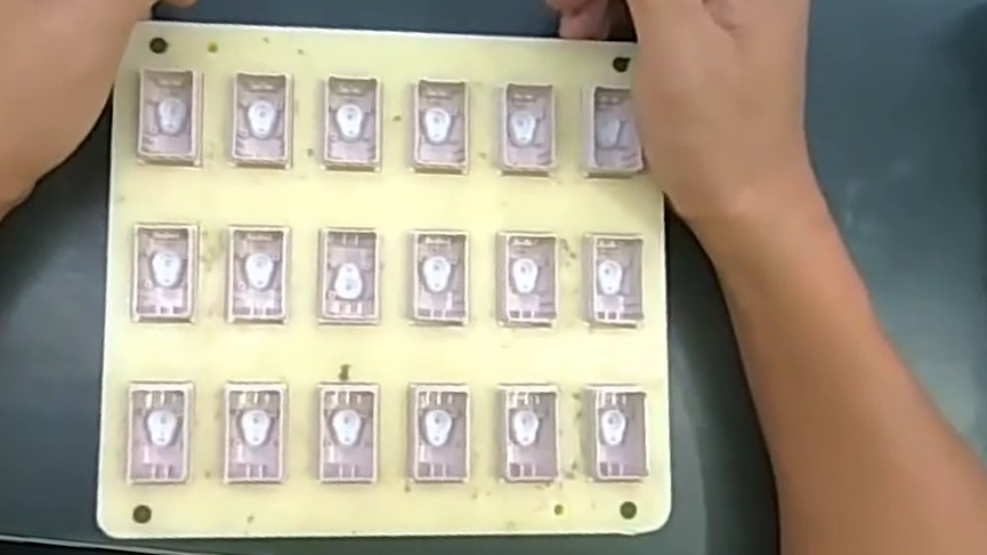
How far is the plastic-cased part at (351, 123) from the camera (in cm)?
31.3
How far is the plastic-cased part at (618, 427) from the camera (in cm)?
31.1
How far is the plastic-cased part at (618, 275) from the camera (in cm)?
31.7
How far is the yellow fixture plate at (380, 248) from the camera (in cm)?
30.9
